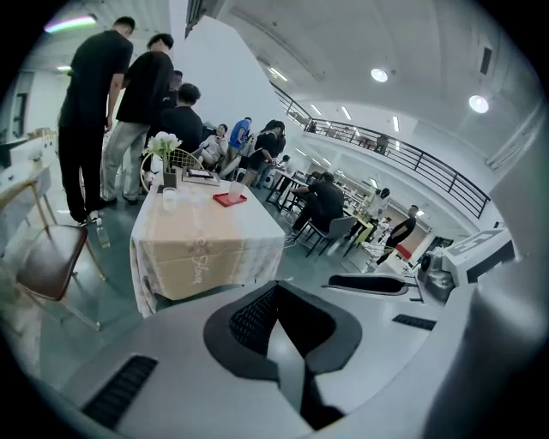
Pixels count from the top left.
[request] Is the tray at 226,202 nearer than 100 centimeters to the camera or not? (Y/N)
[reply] Y
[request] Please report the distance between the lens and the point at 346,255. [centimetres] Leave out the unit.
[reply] 221.5
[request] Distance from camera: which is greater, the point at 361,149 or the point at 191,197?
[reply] point at 361,149
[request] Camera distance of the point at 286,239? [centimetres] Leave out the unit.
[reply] 190.0
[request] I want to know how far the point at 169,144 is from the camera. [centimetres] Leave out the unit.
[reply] 44.8
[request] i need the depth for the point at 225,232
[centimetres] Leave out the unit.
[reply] 46.3
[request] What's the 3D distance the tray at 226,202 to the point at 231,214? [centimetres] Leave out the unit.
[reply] 10.7
